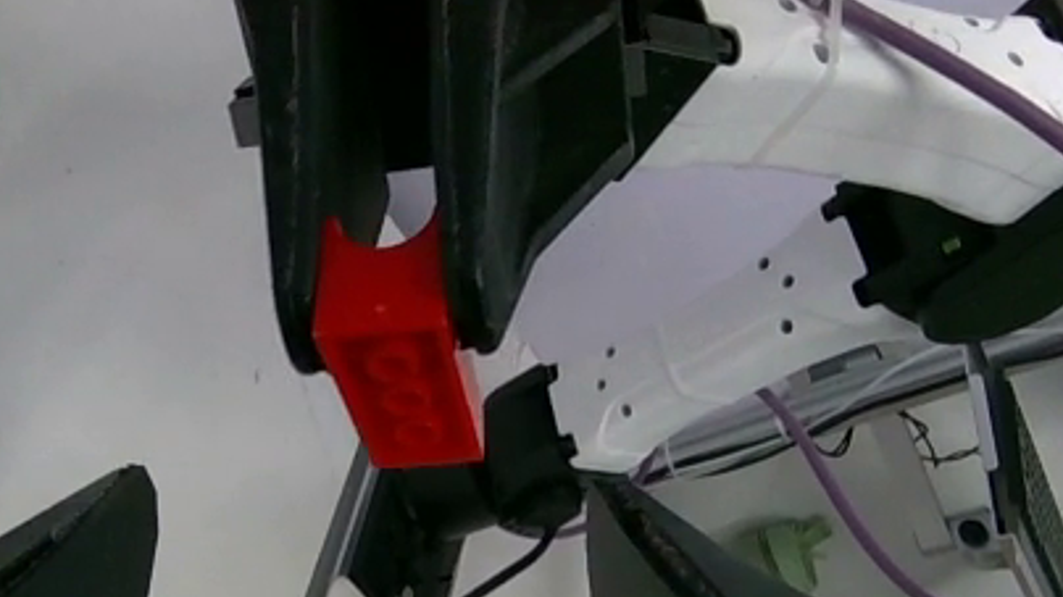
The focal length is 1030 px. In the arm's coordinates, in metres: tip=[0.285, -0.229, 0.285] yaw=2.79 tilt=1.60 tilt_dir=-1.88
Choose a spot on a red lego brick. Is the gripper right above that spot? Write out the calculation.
Red lego brick: pixel (385, 335)
Going straight down, the gripper lands at: (366, 491)
Gap right in the image ≈ -0.027 m
Gap up in the image ≈ -0.005 m (measured parallel to the ground, though from here the point appears above the landing spot)
Image right, in the arm's axes = (cos(yaw), sin(yaw)) = (cos(2.79), sin(2.79)) = (-0.939, 0.344)
Image up, in the arm's axes = (-sin(yaw), cos(yaw)) = (-0.344, -0.939)
Move = gap right × image right + gap up × image up = -0.027 × (-0.939, 0.344) + (-0.005) × (-0.344, -0.939) = (0.027, -0.005) m
Goal = tip + move = (0.285, -0.229) + (0.027, -0.005) = (0.312, -0.234) m
Length of the move = √(0.027² + (-0.005)²) = 0.027 m
Lined up (within 0.02 m)? 0.027 ≥ 0.02, so no
